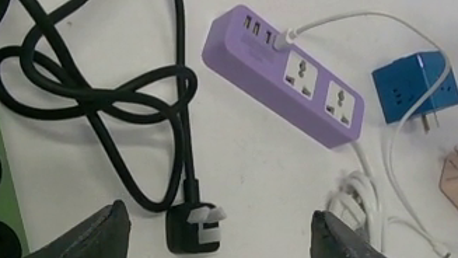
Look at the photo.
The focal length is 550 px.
Which half of the picture would contain the bright blue boxy plug at [405, 77], left or right, after a flip that keeps the top and bottom edges where they are?
Answer:
left
Exchanging the bright blue boxy plug at [405, 77] with the purple power strip at [285, 80], does the purple power strip at [285, 80] travel toward the image's left or right side?
Answer:
right
